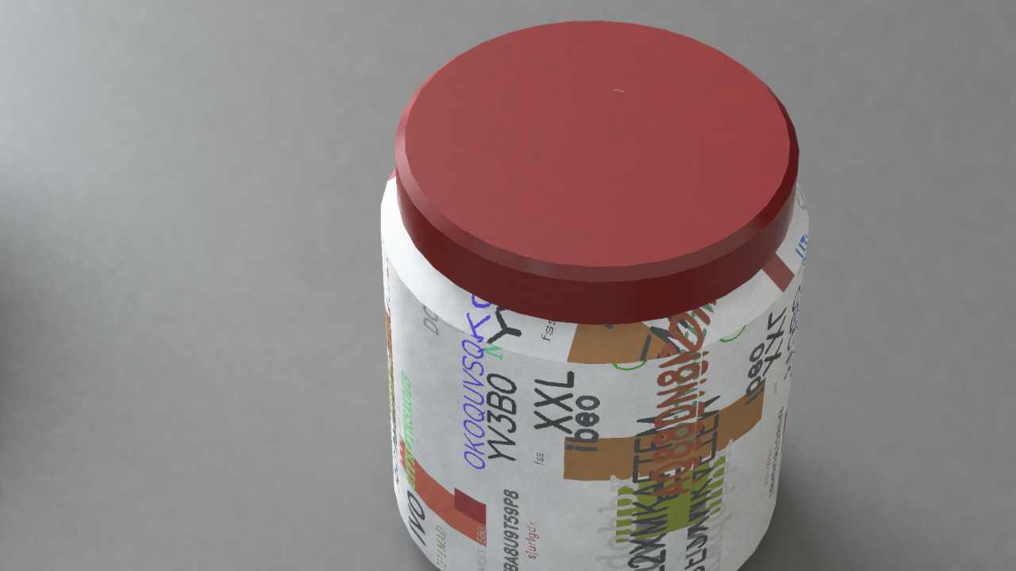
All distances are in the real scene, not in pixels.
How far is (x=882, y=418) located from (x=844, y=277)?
49 millimetres

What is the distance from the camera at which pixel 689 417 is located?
44.5 cm

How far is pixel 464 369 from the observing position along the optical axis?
0.44 m

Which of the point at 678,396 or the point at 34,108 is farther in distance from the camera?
the point at 34,108

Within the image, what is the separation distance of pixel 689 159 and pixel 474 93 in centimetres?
4.7

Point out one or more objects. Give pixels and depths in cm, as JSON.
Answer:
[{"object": "jar", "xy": [591, 303], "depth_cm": 42.3}]

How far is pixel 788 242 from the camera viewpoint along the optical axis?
0.45 m

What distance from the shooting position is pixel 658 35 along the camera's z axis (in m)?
0.47

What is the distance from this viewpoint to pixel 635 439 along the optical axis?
0.44 metres

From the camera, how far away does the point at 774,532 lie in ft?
1.67

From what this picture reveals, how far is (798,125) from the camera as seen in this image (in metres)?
0.61

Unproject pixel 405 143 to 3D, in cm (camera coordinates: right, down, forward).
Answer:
(-2.0, -2.8, 44.5)

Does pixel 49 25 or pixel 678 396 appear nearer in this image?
pixel 678 396

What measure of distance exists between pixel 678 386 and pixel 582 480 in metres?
0.03

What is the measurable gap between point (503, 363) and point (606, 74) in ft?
0.22

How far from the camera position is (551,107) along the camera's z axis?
45.3 cm

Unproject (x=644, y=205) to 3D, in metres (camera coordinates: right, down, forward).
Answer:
(0.026, -0.015, 0.432)

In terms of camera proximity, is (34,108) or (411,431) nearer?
(411,431)
